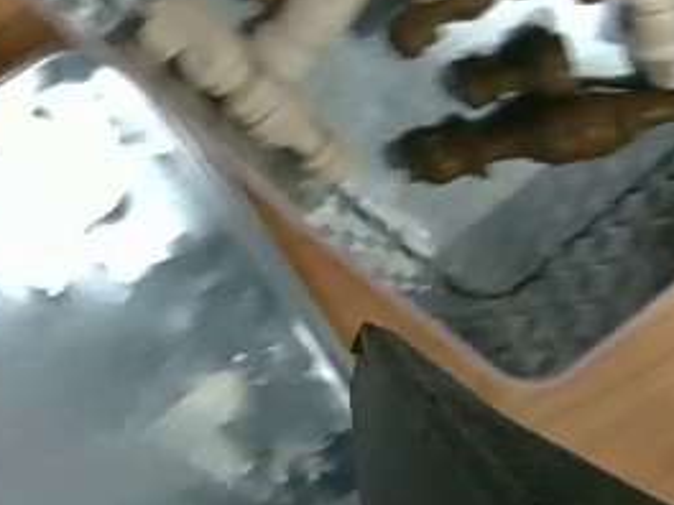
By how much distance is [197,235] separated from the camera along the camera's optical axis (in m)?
0.294

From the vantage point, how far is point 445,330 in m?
0.275

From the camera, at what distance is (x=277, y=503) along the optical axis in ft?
1.133

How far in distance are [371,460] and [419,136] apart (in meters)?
0.164

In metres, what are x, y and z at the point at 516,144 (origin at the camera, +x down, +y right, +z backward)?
(-0.027, 0.043, -0.282)

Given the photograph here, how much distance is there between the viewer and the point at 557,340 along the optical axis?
0.925ft

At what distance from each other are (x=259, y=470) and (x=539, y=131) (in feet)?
0.440

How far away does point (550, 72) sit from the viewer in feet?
0.901

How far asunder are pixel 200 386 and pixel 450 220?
8.5 cm

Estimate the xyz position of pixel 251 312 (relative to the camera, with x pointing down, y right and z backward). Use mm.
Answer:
(17, -25, -309)

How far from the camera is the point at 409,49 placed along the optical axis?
0.263m

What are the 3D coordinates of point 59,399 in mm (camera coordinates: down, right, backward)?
(43, -81, -315)

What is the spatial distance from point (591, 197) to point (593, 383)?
6.3 cm

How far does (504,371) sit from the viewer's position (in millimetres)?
271

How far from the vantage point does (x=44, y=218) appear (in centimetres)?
28.3

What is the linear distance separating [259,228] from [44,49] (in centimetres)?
7.2

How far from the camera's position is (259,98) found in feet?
0.867

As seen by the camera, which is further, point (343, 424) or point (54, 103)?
point (343, 424)

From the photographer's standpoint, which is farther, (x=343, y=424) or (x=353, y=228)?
(x=343, y=424)

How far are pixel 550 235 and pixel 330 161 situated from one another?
0.069m
